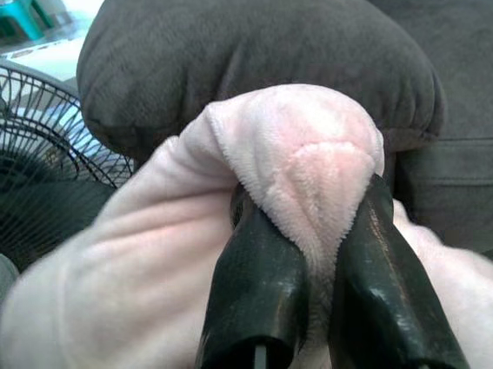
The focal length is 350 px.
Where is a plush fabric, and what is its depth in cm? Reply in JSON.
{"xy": [202, 28], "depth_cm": 18.8}
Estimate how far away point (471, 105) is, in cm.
32.4
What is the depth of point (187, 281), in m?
0.11
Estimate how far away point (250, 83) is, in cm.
19.4
